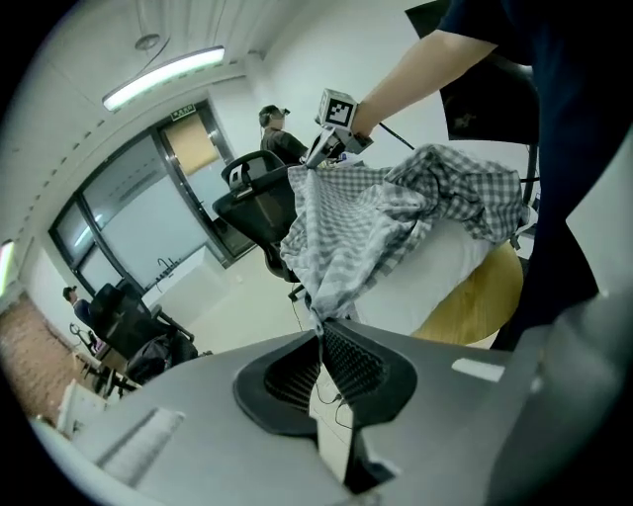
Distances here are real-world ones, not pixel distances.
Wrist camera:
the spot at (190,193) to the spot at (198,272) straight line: 1.27m
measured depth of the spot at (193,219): 1.90m
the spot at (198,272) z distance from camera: 1.52m
